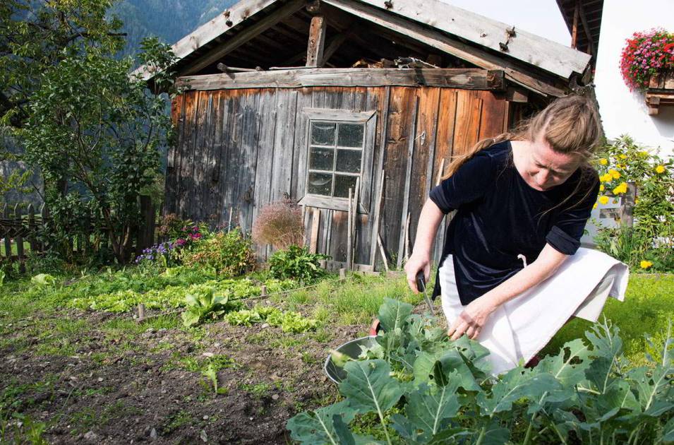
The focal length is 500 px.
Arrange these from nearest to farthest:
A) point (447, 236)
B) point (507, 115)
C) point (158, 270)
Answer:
point (447, 236) < point (507, 115) < point (158, 270)

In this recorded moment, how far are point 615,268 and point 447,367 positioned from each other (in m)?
1.31

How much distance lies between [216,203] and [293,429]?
6.88 meters

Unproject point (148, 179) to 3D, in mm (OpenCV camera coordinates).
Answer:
(-2955, -670, 7879)

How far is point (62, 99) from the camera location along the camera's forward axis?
23.1ft

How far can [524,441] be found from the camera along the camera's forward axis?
147 centimetres

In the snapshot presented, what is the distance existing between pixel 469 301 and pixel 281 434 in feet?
3.75

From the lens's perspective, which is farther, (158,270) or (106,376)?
(158,270)

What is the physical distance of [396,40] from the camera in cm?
712

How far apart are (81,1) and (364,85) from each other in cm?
674

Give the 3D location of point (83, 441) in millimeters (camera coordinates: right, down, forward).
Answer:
(-1086, 940, 2154)

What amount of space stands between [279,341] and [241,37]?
5.55 meters

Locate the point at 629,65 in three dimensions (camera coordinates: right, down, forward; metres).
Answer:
(4.51, -2.43, 7.76)

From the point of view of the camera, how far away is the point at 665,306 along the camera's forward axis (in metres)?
3.87

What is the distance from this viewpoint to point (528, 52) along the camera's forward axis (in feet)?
17.6

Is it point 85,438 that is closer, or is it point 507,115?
point 85,438

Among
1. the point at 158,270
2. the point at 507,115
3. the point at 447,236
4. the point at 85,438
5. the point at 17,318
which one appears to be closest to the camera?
the point at 85,438

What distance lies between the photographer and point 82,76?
709 centimetres

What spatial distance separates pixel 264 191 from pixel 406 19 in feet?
10.3

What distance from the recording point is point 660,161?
6.28 meters

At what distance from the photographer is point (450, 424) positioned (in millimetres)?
1401

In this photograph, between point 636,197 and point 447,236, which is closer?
point 447,236

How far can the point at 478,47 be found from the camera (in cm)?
592
